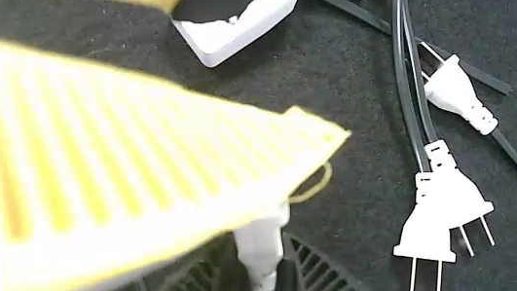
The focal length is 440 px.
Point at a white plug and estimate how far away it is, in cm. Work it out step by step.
Position in the image: (262, 282)
Opposite edges: (237, 251), (281, 258)
Size in pixels = √((281 − 237)² + (258 − 251)²) = 45 px
Actual size ≈ 1.1 cm
Distance from the camera = focal length × actual size ÷ size in pixels = 440 × 1.1 ÷ 45 = 10.8 cm
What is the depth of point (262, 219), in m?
0.106
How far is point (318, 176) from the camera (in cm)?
19.2
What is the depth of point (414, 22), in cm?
21.8
